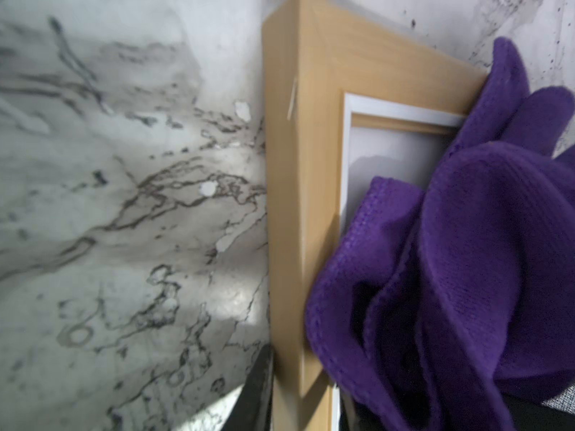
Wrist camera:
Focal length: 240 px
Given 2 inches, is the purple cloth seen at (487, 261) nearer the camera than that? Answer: Nope
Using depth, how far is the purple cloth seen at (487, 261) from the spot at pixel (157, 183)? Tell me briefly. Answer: Looks like 4.2 inches.
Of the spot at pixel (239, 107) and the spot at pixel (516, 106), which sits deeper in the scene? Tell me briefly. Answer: The spot at pixel (516, 106) is the farther one.
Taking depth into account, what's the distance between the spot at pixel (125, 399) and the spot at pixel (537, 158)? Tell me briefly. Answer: 5.8 inches
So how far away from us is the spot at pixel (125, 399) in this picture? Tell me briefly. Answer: Roughly 2.8 inches from the viewpoint.
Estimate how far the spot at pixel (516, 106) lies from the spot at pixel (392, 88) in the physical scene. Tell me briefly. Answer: I get 2.9 inches.
